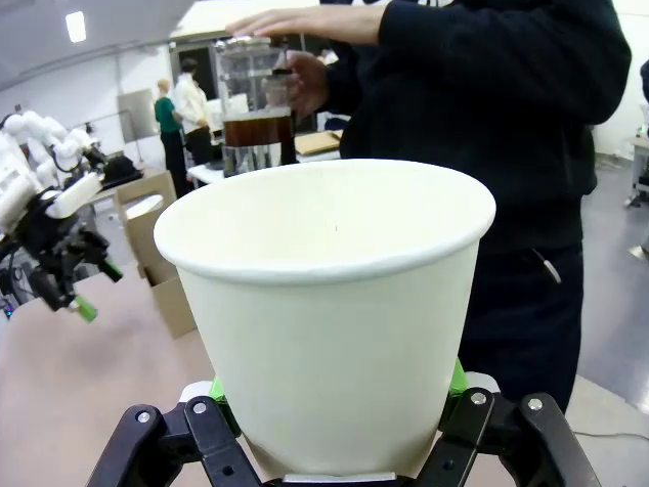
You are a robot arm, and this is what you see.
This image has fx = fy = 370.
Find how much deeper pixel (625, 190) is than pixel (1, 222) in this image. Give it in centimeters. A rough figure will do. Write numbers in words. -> Three hundred six centimetres.
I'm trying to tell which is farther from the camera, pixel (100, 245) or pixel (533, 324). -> Pixel (100, 245).
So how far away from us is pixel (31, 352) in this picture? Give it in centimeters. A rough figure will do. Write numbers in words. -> Fifty centimetres.
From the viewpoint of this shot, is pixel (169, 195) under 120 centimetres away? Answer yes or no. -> Yes.
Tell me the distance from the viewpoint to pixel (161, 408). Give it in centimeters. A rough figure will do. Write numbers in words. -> Thirty-eight centimetres.
